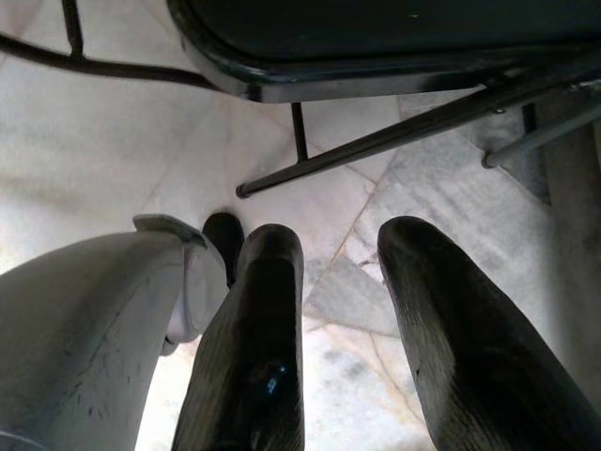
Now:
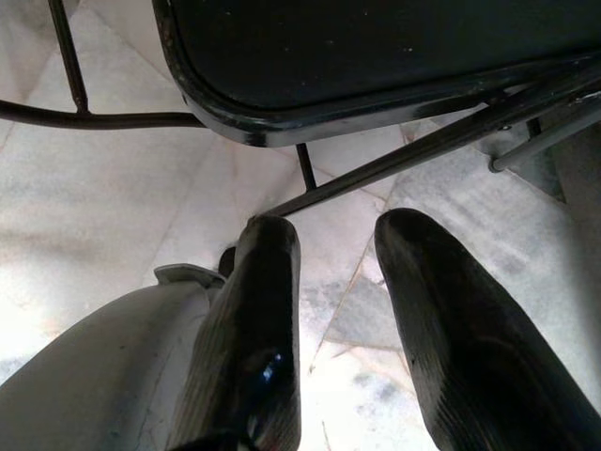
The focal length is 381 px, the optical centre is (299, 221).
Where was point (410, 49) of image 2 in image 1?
[416, 16]
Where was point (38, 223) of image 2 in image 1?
[23, 166]
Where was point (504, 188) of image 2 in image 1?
[494, 185]
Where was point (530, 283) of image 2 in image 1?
[506, 280]
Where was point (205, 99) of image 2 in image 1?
[201, 40]
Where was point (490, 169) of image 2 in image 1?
[483, 164]
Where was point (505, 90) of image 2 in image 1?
[505, 73]
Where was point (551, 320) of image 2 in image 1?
hidden
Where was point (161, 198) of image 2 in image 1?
[151, 156]
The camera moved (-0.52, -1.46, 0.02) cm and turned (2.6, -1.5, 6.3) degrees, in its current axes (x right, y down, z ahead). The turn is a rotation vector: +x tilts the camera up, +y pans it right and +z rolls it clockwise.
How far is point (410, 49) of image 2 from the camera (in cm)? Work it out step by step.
In image 1: (416, 16)
Lens distortion: small
Corrected for the turn = (416, 16) rotated by (-2.6, 1.5, -6.3) degrees = (402, 24)
Parallax in y = 24 − 49 = -25 px
Pixels from centre = 24 − 221 = -197 px
Depth = (focal length × move down − pixels from centre × move ahead) ÷ parallax = (381 × (-1.46) − (-197) × 0.02) ÷ (-25) = (-556.26 − (-3.94)) ÷ (-25) = -552.32 ÷ (-25) = 22.1 cm
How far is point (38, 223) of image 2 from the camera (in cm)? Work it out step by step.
In image 1: (23, 166)
Lens distortion: small
Corrected for the turn = (23, 166) rotated by (-2.6, 1.5, -6.3) degrees = (36, 214)
Parallax in y = 214 − 223 = -9 px, too small to triangulate
Depth by eye ≈ 62.5 cm
